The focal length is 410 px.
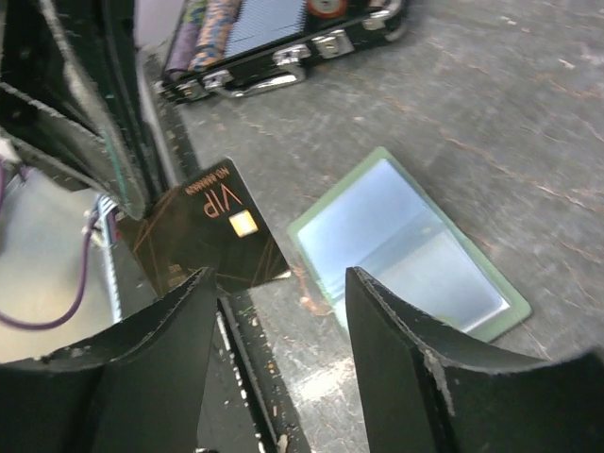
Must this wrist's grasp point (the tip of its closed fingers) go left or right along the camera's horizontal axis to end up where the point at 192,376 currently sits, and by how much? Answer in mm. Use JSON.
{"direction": "left", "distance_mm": 19}

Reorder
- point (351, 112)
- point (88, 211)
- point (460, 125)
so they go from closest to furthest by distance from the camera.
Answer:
1. point (460, 125)
2. point (351, 112)
3. point (88, 211)

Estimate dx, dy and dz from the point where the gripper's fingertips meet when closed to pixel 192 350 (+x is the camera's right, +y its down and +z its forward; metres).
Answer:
(-0.020, 0.013, -0.049)

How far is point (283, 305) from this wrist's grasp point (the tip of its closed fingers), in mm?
183

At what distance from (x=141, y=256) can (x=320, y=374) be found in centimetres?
16.2

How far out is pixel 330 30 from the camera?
1.149ft

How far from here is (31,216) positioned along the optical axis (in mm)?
619

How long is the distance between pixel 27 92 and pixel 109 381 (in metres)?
0.165

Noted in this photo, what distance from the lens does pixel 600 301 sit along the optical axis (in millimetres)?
223

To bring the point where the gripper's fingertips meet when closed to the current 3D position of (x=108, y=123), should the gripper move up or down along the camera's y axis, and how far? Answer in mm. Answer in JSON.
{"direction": "up", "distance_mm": 60}

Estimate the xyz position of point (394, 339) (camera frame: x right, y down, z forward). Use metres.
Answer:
(0.018, 0.022, 0.081)

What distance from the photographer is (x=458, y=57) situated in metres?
0.324

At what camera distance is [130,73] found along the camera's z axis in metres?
0.171

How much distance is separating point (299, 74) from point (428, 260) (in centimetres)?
22.9

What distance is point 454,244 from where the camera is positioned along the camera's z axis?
10.40 inches

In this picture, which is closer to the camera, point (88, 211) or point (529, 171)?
point (529, 171)

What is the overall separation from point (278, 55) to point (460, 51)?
6.21 inches

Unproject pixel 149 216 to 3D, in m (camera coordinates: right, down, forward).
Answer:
(-0.069, -0.004, 0.180)

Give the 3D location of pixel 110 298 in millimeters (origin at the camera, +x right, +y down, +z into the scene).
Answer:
(-212, 80, 442)

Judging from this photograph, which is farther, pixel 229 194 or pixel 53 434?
pixel 229 194

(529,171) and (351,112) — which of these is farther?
(351,112)

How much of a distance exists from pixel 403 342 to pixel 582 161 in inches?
9.33

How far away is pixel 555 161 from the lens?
260mm

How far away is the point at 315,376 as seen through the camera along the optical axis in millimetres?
291

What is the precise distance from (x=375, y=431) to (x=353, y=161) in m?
0.266

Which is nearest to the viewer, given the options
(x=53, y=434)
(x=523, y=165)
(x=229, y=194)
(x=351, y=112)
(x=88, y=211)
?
(x=53, y=434)

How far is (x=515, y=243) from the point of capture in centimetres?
25.5
